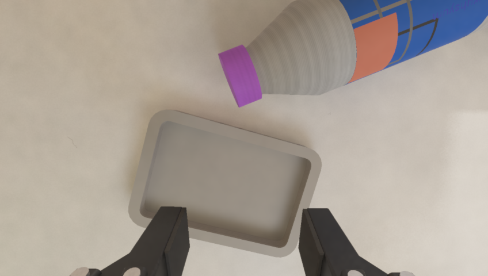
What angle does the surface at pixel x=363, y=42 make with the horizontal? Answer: roughly 21 deg
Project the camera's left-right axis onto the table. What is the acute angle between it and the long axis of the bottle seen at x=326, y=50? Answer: roughly 22 deg
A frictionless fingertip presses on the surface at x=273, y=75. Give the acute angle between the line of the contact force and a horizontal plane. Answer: roughly 57 deg
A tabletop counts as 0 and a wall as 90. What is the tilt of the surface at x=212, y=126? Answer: roughly 0 deg
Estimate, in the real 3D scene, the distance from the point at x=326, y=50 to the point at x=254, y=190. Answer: roughly 0.096 metres
